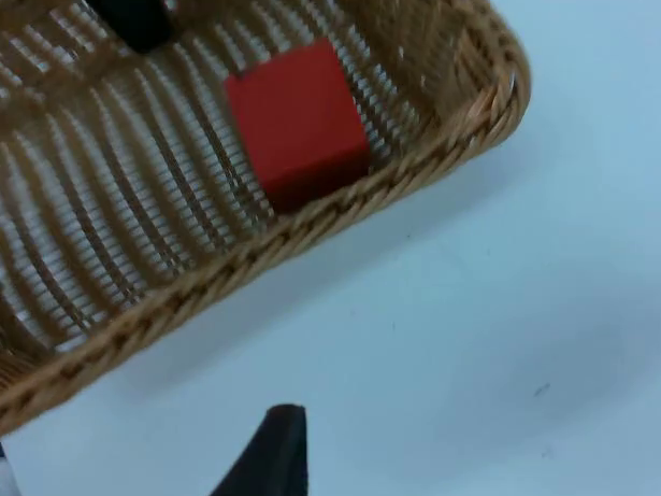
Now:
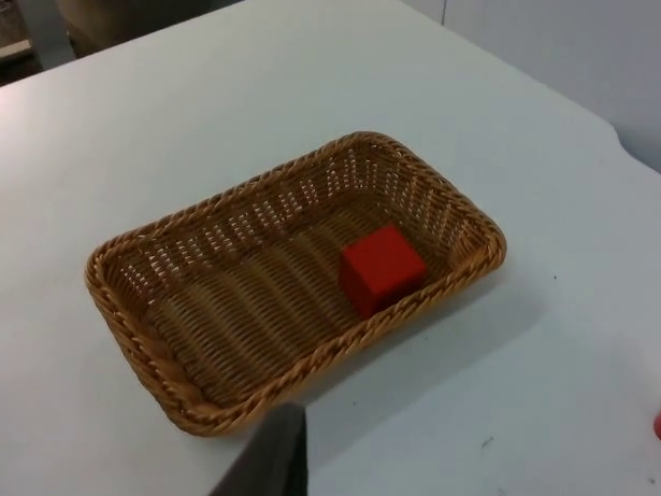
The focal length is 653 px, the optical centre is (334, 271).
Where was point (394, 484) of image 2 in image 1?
[428, 426]
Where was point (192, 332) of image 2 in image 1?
[216, 225]
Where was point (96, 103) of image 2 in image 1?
out of view
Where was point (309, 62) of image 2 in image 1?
out of view
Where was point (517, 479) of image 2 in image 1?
[570, 435]
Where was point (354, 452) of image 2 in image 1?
[387, 384]
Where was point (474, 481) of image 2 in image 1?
[520, 432]
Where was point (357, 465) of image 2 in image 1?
[389, 399]
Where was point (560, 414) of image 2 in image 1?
[637, 363]
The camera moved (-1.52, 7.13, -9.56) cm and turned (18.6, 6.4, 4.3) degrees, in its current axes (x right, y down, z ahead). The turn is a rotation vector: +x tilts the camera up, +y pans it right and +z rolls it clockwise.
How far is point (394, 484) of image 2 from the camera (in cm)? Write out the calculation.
In image 1: (428, 426)
Lens distortion: small
Without the rotation = (428, 426) rotated by (-18.6, -6.4, -4.3) degrees = (383, 668)
Disparity in y = 668 − 484 = 184 px
Pixels from centre = 668 − 271 = 397 px
Depth = (focal length × move down − pixels from centre × move ahead) / disparity = (653 × 7.13 − 397 × (-9.56)) / 184 = (4655.89 − (-3795.32)) / 184 = 8451.21 / 184 = 45.9 cm
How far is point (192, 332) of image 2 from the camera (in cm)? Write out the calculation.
In image 1: (216, 225)
Lens distortion: small
Without the rotation = (216, 225) rotated by (-18.6, -6.4, -4.3) degrees = (138, 455)
Disparity in y = 455 − 332 = 123 px
Pixels from centre = 455 − 271 = 184 px
Depth = (focal length × move down − pixels from centre × move ahead) / disparity = (653 × 7.13 − 184 × (-9.56)) / 123 = (4655.89 − (-1759.04)) / 123 = 6414.93 / 123 = 52.2 cm
